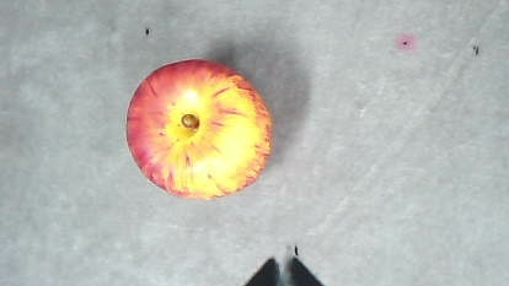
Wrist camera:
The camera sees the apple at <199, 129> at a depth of 28 cm.
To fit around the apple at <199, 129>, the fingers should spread 8 cm.
